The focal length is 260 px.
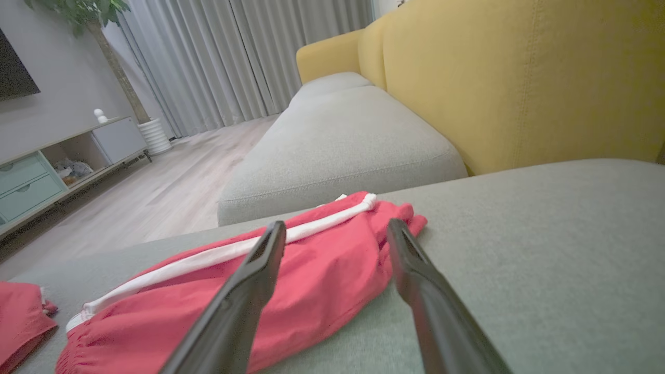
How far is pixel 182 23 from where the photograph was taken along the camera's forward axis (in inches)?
112.94

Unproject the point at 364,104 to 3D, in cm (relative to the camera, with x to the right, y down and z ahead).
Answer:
(10.9, -35.9, 88.8)

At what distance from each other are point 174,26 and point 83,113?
4.776 feet

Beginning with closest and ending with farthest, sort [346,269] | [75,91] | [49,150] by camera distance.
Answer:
1. [346,269]
2. [49,150]
3. [75,91]

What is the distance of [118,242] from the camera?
124.6 cm

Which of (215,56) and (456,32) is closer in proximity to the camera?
(456,32)

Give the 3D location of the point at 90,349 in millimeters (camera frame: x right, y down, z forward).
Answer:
(-157, 92, 158)

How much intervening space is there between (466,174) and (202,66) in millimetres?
3590

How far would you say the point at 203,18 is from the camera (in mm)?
2854

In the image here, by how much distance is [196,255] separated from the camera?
0.228 meters

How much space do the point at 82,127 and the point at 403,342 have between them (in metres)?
3.231

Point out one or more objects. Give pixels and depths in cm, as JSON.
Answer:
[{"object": "low cabinet", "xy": [63, 166], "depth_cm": 192.5}]

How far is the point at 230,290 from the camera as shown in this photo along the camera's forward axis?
7.4 centimetres

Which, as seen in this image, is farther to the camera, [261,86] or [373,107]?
[261,86]

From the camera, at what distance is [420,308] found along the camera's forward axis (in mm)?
74

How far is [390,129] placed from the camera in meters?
0.624

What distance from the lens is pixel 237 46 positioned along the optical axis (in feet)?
9.864

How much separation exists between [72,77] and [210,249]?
127.60 inches
